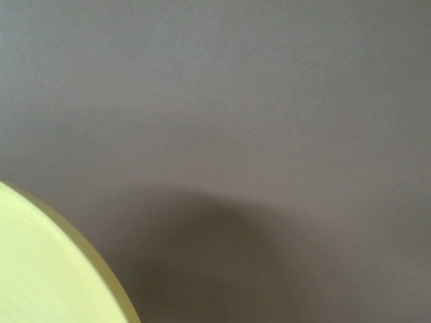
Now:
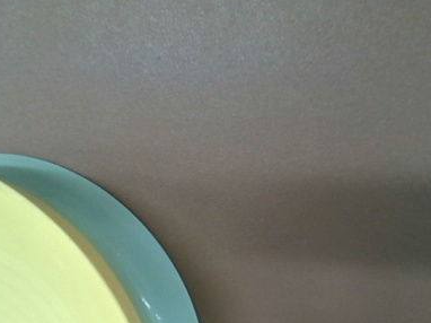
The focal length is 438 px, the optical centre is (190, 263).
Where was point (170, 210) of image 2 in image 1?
out of view
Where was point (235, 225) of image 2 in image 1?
hidden
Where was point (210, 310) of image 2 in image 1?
out of view
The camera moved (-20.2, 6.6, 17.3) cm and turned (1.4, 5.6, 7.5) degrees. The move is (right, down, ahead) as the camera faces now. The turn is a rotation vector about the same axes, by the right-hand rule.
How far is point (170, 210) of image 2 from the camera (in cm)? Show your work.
Match in image 1: out of view, so can't triangulate
Estimated depth ≈ 17.3 cm
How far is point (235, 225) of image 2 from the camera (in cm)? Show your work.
Match in image 1: hidden, so can't triangulate
Estimated depth ≈ 16.7 cm
